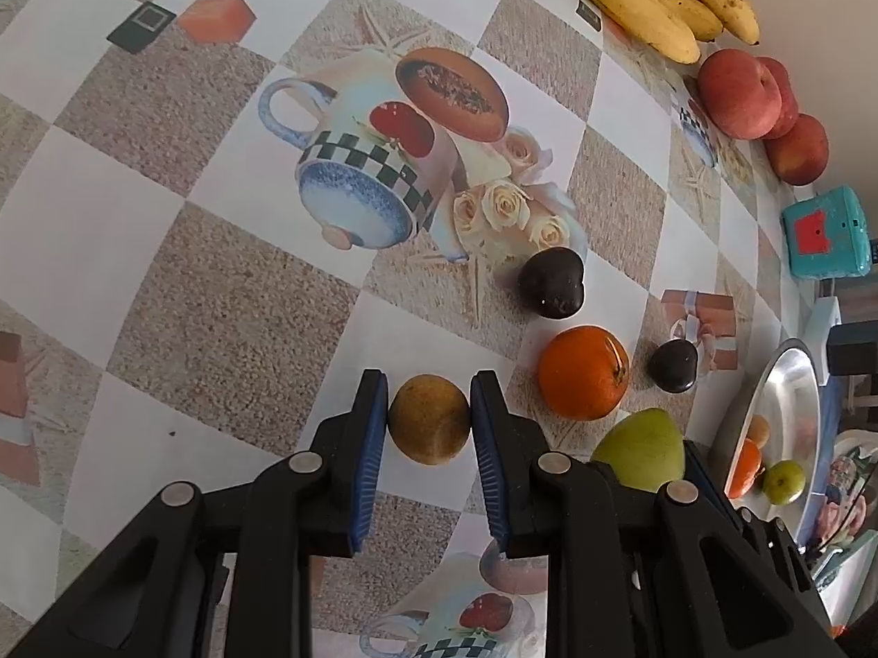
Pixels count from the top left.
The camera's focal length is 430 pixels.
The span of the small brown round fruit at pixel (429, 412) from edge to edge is 0.025 meters.
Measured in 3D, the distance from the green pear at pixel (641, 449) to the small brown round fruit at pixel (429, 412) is 0.089 meters.
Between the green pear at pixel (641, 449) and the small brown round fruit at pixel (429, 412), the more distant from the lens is the green pear.
